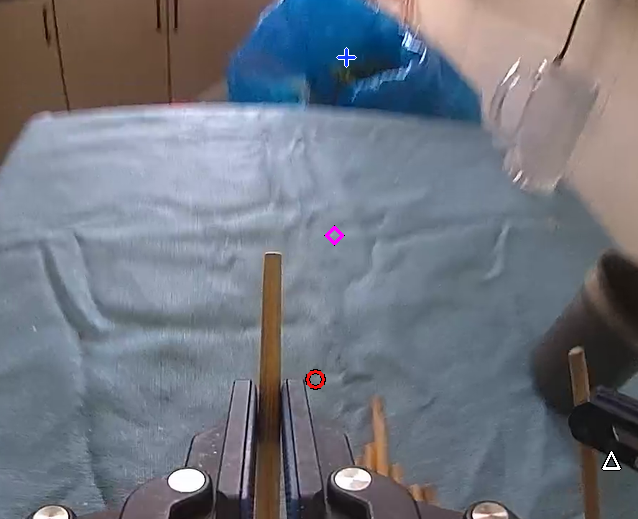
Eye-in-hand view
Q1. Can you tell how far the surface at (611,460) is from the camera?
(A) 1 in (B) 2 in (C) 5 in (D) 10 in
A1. (D)

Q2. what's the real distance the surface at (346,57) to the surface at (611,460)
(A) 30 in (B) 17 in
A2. (A)

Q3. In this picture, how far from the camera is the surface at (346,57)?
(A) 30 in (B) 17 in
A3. (A)

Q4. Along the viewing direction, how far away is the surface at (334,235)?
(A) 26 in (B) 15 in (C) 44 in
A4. (B)

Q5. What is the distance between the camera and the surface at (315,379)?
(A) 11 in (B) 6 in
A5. (A)

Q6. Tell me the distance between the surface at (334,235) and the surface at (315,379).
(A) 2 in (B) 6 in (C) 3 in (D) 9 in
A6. (B)

